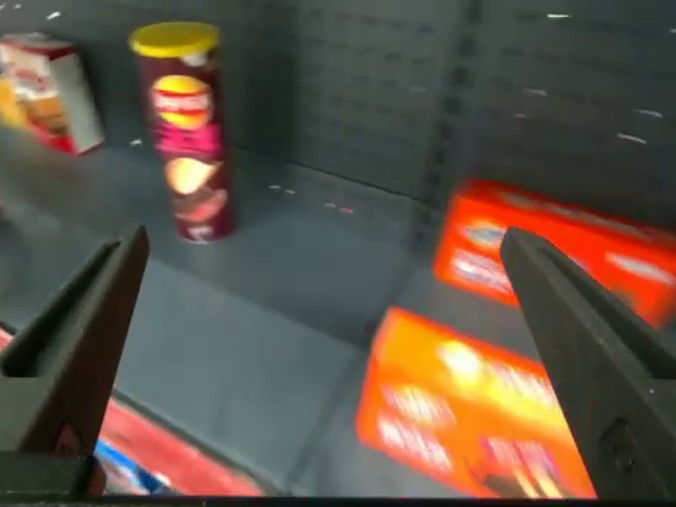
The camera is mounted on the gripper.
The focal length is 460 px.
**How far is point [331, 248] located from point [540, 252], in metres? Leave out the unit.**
0.371

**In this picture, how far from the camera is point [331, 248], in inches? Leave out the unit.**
18.9

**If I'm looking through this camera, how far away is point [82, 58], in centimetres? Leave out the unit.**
54.9

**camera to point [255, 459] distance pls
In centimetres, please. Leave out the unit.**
32.0

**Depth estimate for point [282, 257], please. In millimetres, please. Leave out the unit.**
466

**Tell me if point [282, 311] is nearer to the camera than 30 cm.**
No

